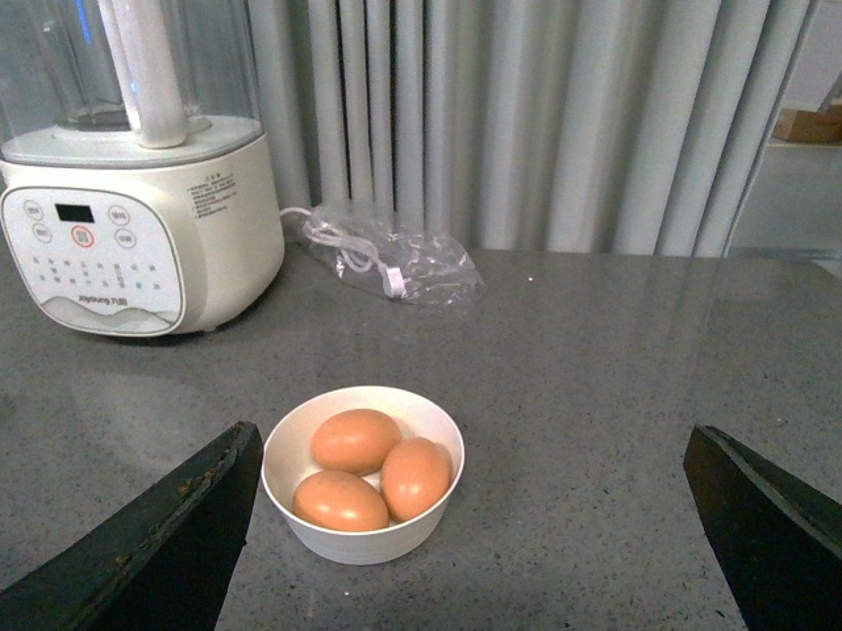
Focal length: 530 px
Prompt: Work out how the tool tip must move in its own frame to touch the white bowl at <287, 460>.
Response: Left 9.3 centimetres, then down 17.0 centimetres, then forward 16.4 centimetres.

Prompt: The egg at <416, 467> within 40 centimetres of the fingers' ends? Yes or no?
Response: Yes.

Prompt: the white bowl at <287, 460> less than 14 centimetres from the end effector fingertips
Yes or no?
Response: No.

